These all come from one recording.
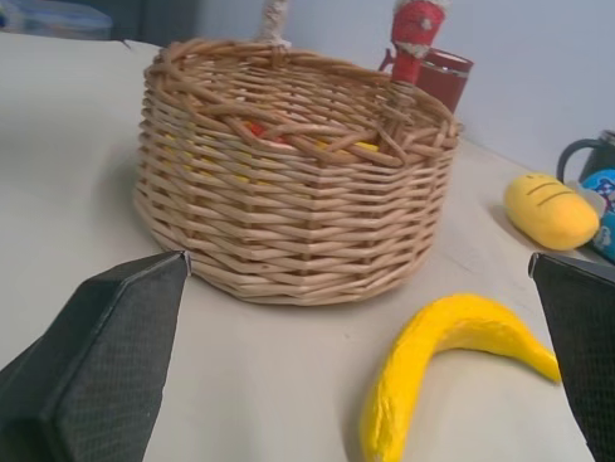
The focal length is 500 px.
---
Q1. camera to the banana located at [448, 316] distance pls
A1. 0.239 meters

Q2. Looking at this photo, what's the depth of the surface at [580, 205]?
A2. 0.415 meters

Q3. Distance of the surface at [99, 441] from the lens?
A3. 0.064 meters

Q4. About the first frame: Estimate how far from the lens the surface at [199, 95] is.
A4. 0.228 meters

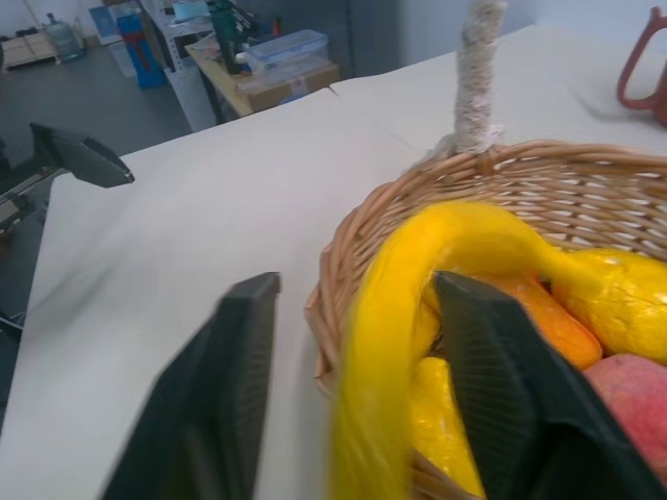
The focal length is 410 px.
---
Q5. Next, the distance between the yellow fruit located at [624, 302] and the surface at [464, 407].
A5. 0.147 meters

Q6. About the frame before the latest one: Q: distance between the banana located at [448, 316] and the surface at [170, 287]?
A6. 0.177 meters

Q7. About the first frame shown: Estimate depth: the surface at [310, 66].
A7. 0.377 meters

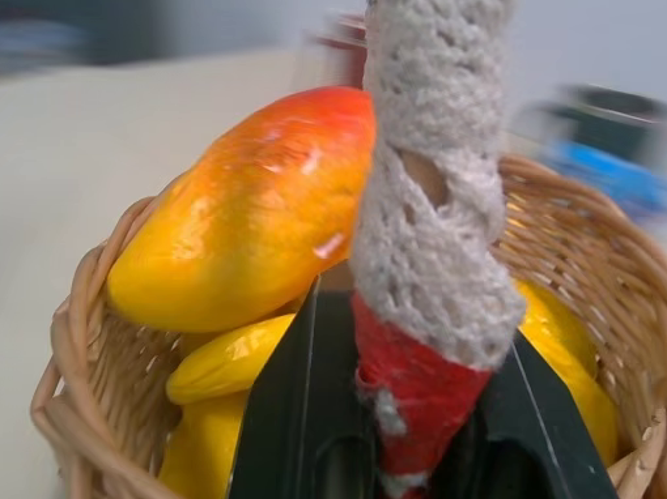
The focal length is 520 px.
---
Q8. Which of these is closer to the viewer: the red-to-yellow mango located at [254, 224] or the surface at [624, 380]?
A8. the red-to-yellow mango located at [254, 224]

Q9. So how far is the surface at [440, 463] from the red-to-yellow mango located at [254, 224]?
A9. 0.092 meters

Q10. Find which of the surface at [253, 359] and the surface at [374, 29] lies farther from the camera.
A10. the surface at [253, 359]

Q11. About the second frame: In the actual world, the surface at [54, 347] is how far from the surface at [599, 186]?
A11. 0.366 meters

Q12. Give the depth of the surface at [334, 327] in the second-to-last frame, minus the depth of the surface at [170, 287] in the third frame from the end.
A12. 0.051 meters

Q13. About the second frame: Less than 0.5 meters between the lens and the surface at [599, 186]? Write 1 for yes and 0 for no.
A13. 1

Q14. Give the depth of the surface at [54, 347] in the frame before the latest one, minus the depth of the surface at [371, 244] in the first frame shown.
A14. 0.044 meters

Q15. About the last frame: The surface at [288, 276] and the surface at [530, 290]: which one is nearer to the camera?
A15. the surface at [288, 276]

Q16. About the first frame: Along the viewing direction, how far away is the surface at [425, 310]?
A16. 0.238 meters

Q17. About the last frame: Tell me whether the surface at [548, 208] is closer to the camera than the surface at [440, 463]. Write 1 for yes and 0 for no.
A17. 0

